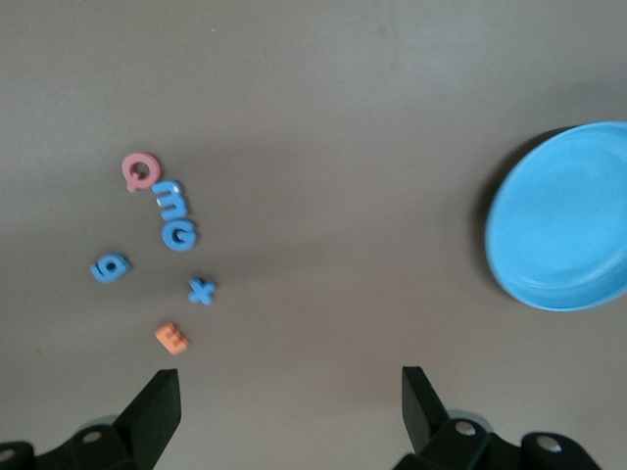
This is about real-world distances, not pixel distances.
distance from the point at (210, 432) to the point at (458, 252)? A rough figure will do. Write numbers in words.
Three hundred sixty-eight millimetres.
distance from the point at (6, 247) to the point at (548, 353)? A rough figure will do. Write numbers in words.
Six hundred thirteen millimetres.
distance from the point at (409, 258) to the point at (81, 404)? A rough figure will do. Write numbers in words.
Four hundred seventeen millimetres.
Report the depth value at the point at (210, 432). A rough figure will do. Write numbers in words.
Four hundred sixty-six millimetres.
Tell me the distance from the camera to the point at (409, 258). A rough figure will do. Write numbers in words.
Four hundred six millimetres.
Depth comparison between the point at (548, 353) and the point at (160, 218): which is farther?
The point at (548, 353).
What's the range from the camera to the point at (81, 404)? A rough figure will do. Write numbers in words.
Four hundred forty-three millimetres.
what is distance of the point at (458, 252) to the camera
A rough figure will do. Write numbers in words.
Four hundred seven millimetres.
